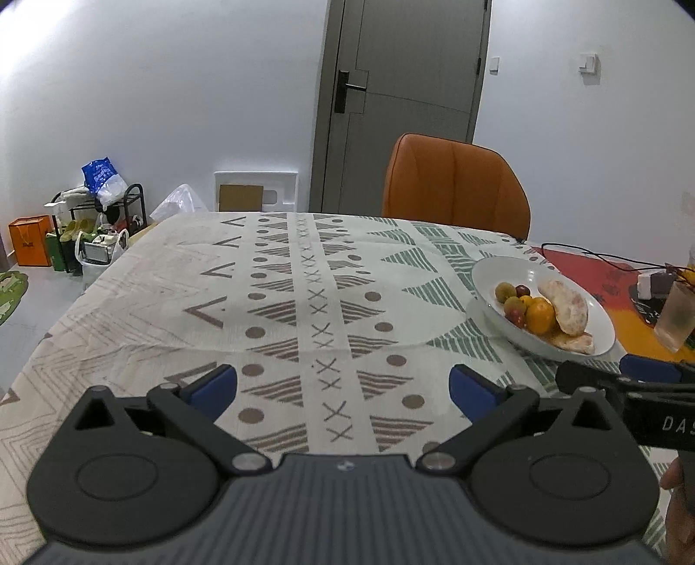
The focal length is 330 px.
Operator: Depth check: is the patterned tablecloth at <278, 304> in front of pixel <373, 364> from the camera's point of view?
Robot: No.
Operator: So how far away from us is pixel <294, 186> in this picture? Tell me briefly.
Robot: Pixel <294, 186> sits 1.660 metres from the camera.
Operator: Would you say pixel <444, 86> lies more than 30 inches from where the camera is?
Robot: Yes.
